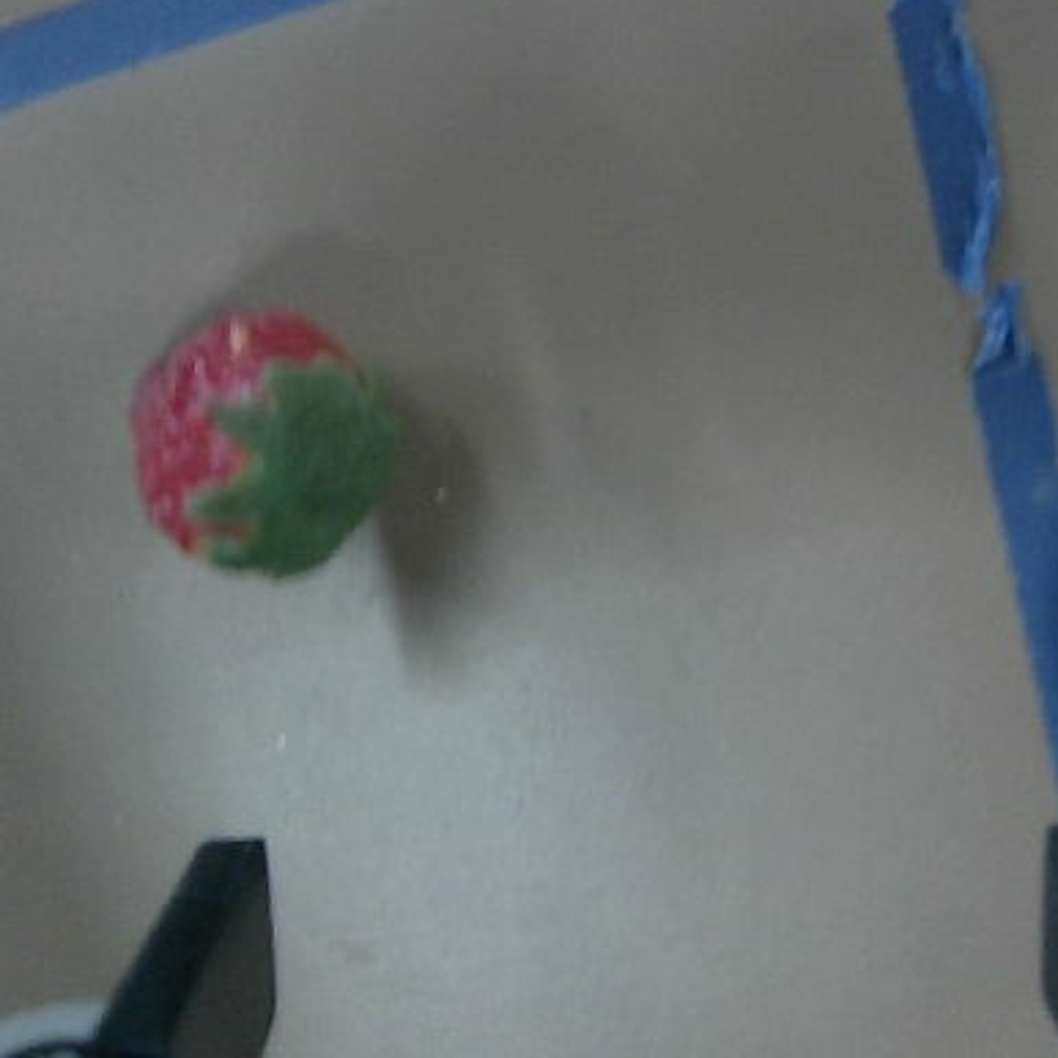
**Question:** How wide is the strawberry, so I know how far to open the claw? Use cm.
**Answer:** roughly 3.7 centimetres

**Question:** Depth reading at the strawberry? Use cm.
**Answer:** roughly 17.5 centimetres

